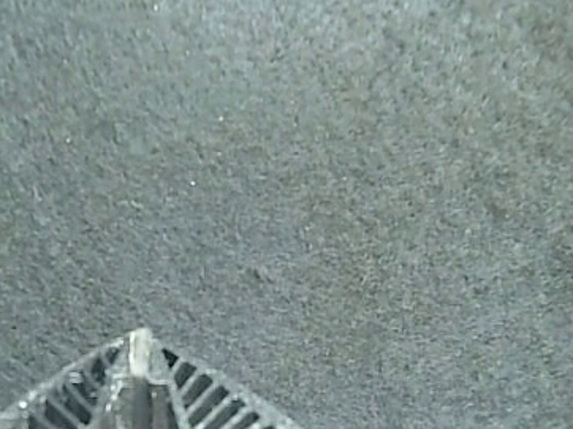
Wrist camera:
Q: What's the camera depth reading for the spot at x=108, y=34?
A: About 13.8 cm.
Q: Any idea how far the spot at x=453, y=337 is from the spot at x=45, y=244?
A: About 8.0 cm.
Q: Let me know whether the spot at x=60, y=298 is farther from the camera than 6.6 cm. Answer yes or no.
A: Yes.
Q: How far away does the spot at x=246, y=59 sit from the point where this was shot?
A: About 14.3 cm.
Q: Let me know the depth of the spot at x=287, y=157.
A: About 14.1 cm.
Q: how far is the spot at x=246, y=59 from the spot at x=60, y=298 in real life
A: About 5.8 cm.
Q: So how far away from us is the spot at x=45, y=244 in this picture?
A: About 12.8 cm.
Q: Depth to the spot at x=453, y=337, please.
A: About 14.2 cm.
